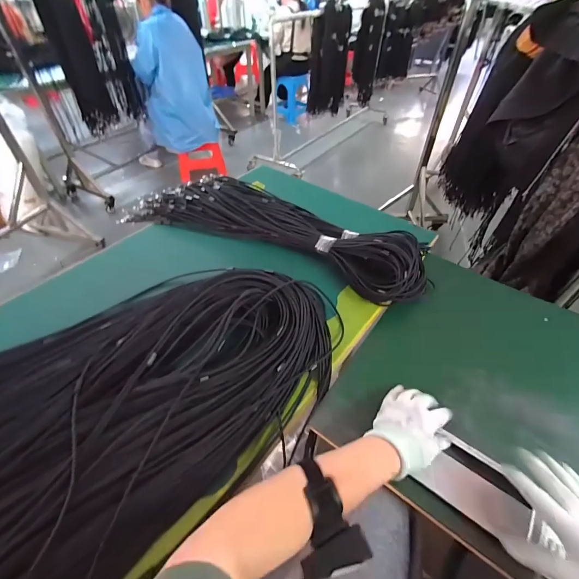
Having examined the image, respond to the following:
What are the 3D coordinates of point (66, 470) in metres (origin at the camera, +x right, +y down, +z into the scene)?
(-0.268, 0.218, 0.373)

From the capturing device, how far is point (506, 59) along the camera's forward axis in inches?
51.99

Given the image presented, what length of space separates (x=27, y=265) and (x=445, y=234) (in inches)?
97.24

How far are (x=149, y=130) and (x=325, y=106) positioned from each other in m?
1.362

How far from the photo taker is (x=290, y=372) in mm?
466

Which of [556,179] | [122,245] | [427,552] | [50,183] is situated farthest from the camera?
[50,183]

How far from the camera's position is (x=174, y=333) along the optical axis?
0.494 meters

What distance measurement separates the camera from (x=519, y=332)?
64.8cm

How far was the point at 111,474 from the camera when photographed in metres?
0.384

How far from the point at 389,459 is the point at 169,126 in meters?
2.443

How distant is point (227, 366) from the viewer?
0.469 meters

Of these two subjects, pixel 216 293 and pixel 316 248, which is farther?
pixel 316 248

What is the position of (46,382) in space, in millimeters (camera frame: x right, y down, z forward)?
(-354, 135, 451)

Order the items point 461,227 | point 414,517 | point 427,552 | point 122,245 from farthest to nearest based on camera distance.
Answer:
point 461,227 → point 122,245 → point 427,552 → point 414,517

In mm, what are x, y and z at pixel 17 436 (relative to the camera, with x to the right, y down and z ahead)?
(-344, 186, 392)

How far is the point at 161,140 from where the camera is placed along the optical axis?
2.261m

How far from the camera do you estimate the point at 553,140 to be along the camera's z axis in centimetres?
82.4

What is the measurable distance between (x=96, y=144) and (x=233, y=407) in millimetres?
2328

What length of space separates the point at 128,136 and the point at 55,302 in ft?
6.859

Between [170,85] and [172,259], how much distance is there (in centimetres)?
175.6

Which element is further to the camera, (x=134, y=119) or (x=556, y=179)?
(x=134, y=119)

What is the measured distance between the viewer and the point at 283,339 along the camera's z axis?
1.599 feet

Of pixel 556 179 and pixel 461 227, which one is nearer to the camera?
pixel 556 179
